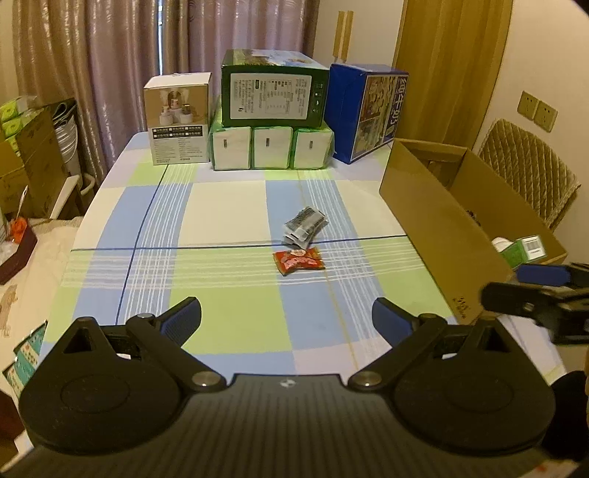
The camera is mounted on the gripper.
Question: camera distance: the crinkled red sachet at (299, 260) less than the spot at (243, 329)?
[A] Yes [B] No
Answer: B

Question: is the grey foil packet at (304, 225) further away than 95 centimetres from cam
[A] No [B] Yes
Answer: A

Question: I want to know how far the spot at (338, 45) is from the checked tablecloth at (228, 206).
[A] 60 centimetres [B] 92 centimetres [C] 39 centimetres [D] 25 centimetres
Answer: B

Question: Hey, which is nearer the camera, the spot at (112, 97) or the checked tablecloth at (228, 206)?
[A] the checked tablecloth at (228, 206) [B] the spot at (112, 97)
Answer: A

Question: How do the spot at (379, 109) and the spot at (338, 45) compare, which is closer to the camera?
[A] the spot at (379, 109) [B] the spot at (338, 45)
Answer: A

